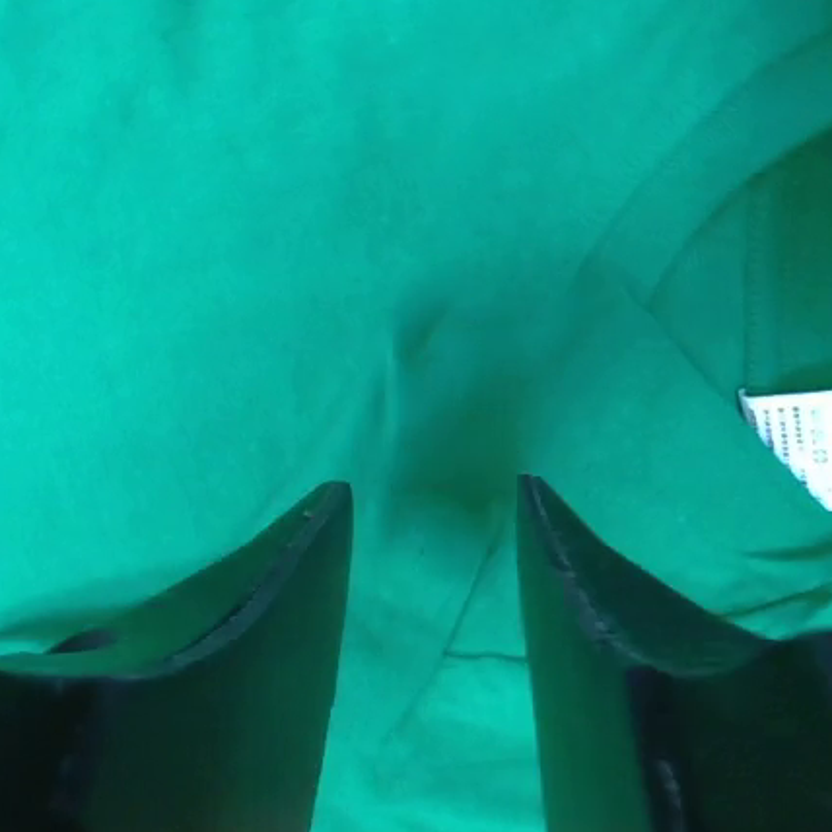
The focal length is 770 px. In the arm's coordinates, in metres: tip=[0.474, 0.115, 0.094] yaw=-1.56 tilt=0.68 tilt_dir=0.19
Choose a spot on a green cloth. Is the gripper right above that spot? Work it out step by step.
Green cloth: at (224, 216)
Going straight down, the gripper lands at: (470, 422)
Error right in the image ≈ -0.063 m
Error up in the image ≈ 0.055 m
Image right, in the arm's axes = (cos(yaw), sin(yaw)) = (cos(-1.56), sin(-1.56)) = (0.011, -1.000)
Image up, in the arm's axes = (-sin(yaw), cos(yaw)) = (1.000, 0.011)
Move = error right × image right + error up × image up = -0.063 × (0.011, -1.000) + 0.055 × (1.000, 0.011) = (0.054, 0.064) m
Goal = tip + move = (0.474, 0.115) + (0.054, 0.064) = (0.528, 0.179) m
Distance to move = √(0.054² + 0.064²) = 0.084 m
Lined up (within 0.02 m)? 0.084 ≥ 0.02, so no
